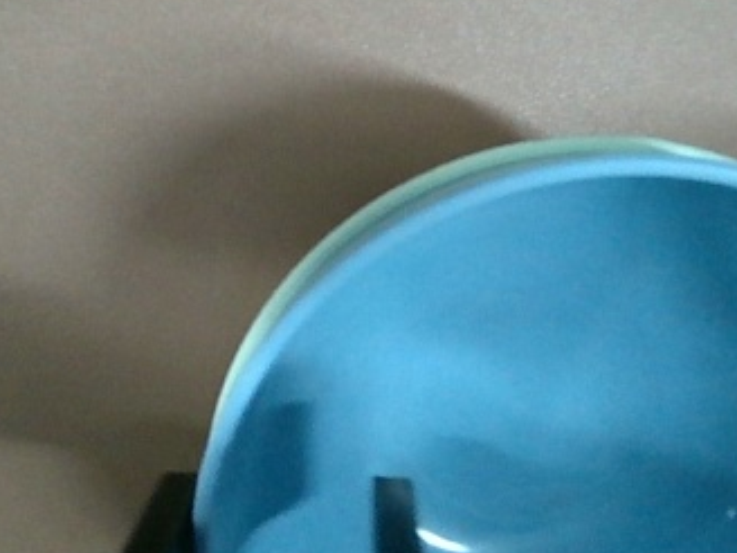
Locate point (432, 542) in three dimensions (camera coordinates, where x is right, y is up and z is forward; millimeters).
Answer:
(15, -62, 207)

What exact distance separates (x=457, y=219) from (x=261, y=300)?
0.050 m

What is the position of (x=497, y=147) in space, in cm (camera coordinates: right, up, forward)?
(2.7, 2.7, 18.2)

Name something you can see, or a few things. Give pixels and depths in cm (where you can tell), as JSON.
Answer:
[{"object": "round sage-green matte bowl", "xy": [580, 144]}, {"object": "blue bowl", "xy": [623, 421], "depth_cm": 20.4}]

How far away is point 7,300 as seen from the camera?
185 millimetres

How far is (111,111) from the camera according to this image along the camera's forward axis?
0.584ft

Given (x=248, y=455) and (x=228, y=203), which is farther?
(x=228, y=203)

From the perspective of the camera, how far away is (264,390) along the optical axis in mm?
170

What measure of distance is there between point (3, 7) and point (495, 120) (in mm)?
107

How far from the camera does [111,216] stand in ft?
0.605

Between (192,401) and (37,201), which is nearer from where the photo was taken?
(37,201)

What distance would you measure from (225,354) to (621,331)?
8.9 centimetres

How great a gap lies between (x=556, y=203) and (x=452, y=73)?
1.50 inches

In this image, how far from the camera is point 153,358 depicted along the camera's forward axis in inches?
7.72

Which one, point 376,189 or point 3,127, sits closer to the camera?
point 3,127

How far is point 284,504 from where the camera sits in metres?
0.177

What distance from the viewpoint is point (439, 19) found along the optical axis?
18.8cm

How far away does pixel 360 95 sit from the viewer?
18.9cm
